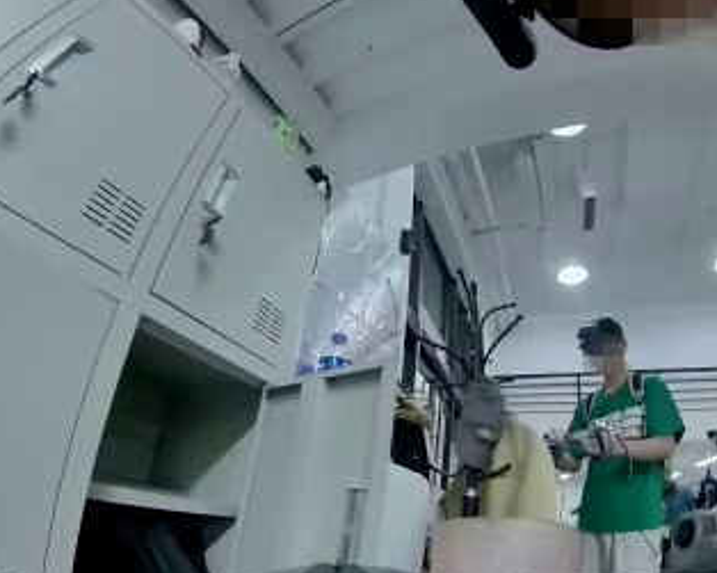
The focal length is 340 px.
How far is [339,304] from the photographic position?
2.575ft

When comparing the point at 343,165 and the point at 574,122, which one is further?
the point at 343,165

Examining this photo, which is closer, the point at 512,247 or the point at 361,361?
the point at 361,361

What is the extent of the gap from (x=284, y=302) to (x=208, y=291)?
0.550 ft

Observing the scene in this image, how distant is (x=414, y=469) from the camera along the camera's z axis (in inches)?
54.35

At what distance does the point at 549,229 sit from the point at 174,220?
547.8 cm

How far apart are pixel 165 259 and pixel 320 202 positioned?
446mm

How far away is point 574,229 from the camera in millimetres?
4835

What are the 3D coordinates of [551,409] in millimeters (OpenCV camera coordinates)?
(3528, 2001, 5580)

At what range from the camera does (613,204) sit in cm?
433.7

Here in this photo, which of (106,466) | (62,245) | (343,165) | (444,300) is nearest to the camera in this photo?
(62,245)

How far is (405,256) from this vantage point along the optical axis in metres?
2.636

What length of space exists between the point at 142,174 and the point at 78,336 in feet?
0.764

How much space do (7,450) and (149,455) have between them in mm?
543

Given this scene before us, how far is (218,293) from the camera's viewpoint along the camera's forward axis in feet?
1.594

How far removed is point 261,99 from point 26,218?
4.651 ft

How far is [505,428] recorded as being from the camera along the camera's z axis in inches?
36.08

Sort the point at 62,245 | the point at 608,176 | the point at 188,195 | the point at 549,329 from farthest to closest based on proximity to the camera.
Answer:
the point at 549,329
the point at 608,176
the point at 188,195
the point at 62,245

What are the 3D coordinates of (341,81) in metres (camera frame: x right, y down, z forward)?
(-0.062, -0.969, 1.620)

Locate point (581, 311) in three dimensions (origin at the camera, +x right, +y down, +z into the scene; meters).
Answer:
(4.090, 0.249, 5.983)

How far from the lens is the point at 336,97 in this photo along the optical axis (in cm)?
168.8

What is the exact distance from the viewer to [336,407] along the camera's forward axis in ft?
1.378

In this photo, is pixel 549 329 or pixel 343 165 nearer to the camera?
pixel 343 165
